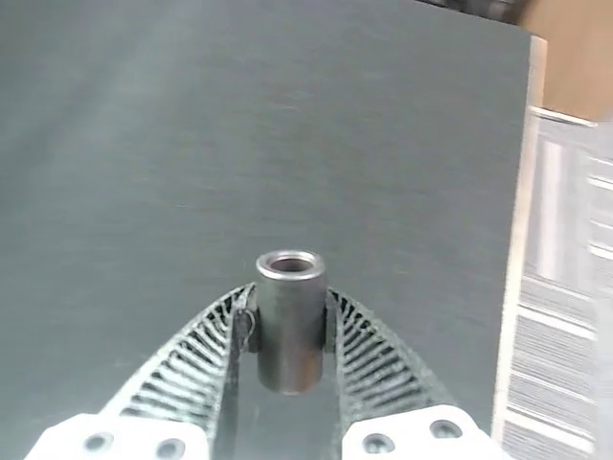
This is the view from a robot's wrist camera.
Hey, how wide's the sleeve?
Answer:
2.0 centimetres.
Could you tell me how long the sleeve is in the real world?
Answer:
4.1 centimetres.
Where along the depth axis is the sleeve, counting from the camera?
Answer:
11.9 centimetres.
